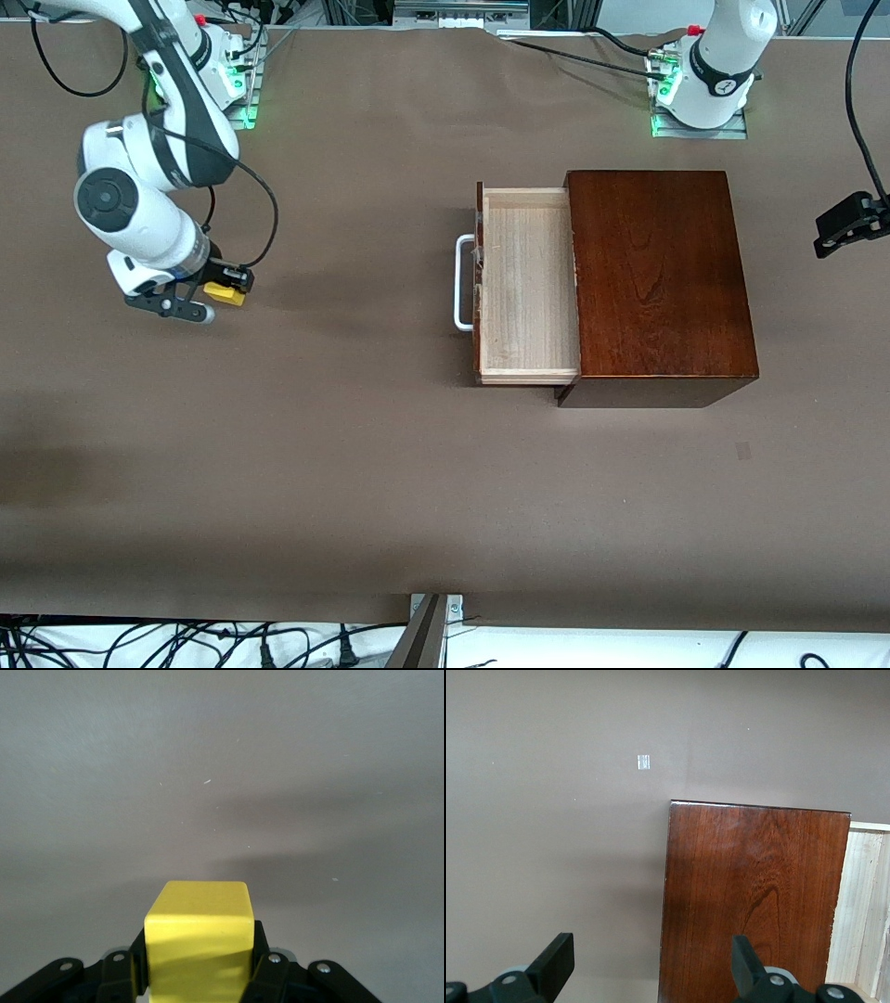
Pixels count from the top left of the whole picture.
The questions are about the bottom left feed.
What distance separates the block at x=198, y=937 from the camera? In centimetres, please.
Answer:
12 centimetres
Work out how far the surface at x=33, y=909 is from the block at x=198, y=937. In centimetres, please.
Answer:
22 centimetres
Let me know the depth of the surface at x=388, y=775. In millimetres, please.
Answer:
233 millimetres
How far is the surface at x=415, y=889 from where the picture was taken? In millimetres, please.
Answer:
261 millimetres
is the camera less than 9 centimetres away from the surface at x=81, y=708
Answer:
No
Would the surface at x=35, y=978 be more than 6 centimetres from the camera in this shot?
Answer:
Yes
